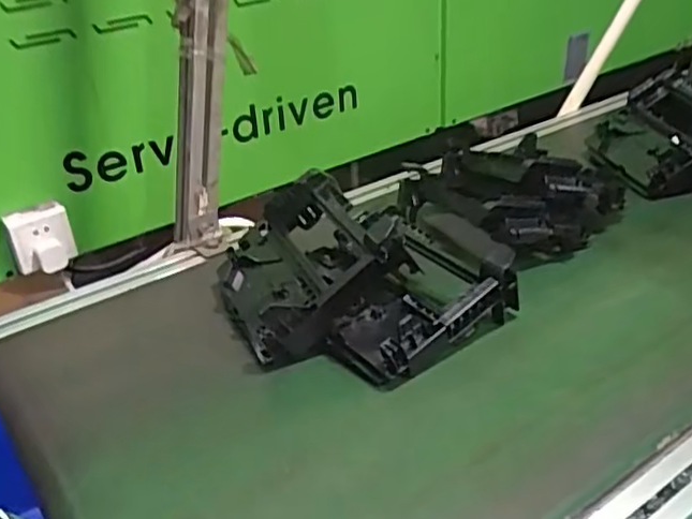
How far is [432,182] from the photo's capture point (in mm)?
870

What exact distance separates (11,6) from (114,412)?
0.62 metres

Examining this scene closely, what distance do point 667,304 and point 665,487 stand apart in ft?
0.81

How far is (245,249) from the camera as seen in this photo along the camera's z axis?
789mm

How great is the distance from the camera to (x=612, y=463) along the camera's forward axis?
52.5 centimetres

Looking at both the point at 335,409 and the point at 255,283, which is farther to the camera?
the point at 255,283

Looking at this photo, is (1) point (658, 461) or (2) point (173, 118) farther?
(2) point (173, 118)

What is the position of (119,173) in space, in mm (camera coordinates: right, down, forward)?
(-387, -147, 1203)

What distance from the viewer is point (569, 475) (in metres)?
0.51

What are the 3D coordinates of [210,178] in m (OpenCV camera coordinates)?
(-0.170, -0.102, 0.886)

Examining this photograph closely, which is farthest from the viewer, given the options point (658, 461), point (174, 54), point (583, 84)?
point (583, 84)

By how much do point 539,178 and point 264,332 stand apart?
34.7 centimetres

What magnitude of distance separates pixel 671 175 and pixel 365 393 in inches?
20.29

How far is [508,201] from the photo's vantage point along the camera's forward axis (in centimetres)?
77.1

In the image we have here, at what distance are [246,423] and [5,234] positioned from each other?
671 mm

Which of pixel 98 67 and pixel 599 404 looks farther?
pixel 98 67

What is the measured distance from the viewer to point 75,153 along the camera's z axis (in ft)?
3.65

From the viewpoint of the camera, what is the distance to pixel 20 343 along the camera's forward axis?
0.73 m

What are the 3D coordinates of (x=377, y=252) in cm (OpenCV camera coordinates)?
(2.8, -0.6, 63.9)

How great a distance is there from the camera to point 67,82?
3.528 feet

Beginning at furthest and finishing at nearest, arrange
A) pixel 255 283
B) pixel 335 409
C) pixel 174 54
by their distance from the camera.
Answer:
pixel 174 54 > pixel 255 283 > pixel 335 409

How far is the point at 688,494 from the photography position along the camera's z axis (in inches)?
19.66

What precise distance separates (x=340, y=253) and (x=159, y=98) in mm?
547
